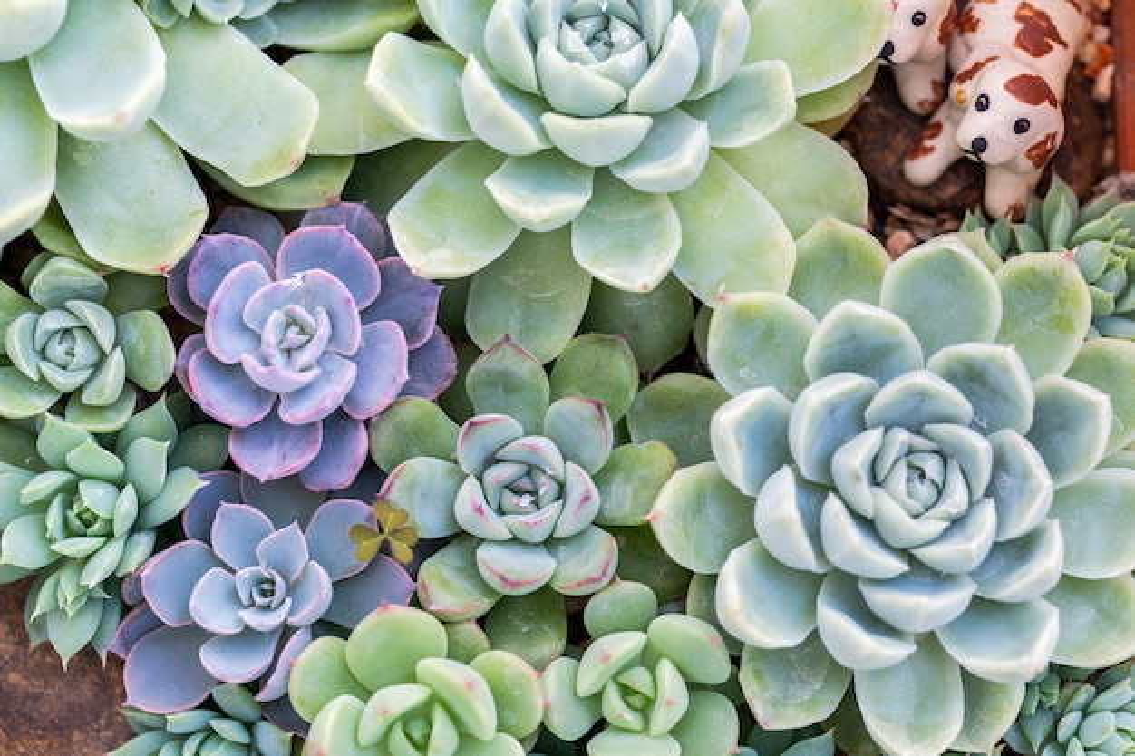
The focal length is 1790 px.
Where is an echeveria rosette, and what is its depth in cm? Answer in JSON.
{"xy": [521, 484], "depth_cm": 44.5}
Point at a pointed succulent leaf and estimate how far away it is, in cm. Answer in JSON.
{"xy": [733, 240], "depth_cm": 45.3}
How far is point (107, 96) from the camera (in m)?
0.422
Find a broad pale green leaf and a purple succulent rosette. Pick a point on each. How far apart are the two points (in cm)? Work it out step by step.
Broad pale green leaf: pixel (234, 109), depth ≈ 44.9 cm
Purple succulent rosette: pixel (247, 591), depth ≈ 43.4 cm
Difference in the image plane ≈ 12.0 cm
Depth difference = 44.9 − 43.4 = 1.5 cm
Straight-line distance = √(difference in the image plane² + depth difference²) = √(12.0² + 1.5²) = 12.1 cm
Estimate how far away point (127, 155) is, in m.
0.450
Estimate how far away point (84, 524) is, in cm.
43.8
